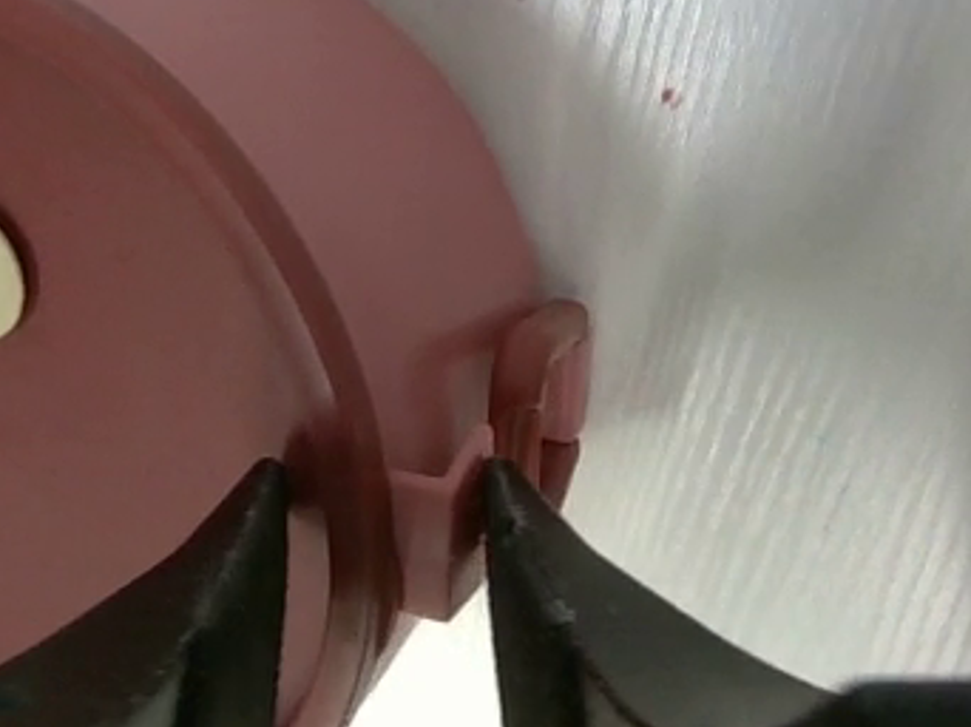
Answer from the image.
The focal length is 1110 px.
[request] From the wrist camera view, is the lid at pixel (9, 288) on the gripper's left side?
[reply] Yes
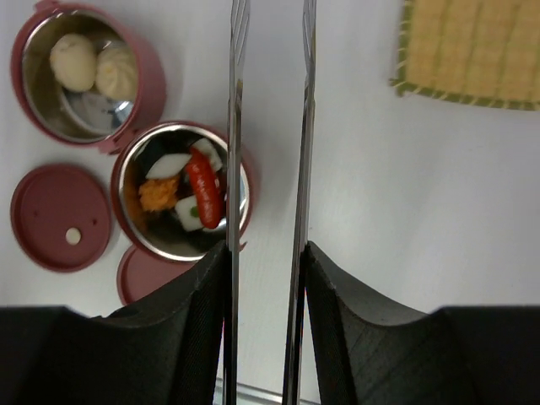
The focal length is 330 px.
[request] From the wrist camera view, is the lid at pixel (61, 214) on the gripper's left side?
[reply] Yes
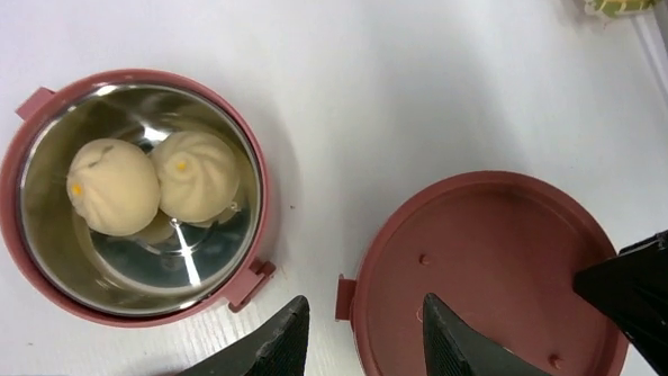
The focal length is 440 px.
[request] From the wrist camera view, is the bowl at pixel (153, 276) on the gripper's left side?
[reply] Yes
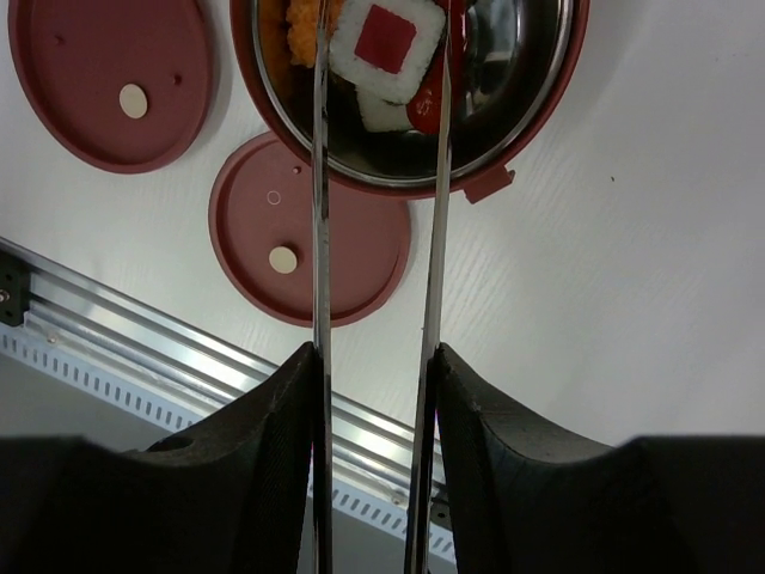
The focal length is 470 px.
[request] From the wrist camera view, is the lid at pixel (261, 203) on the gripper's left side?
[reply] Yes
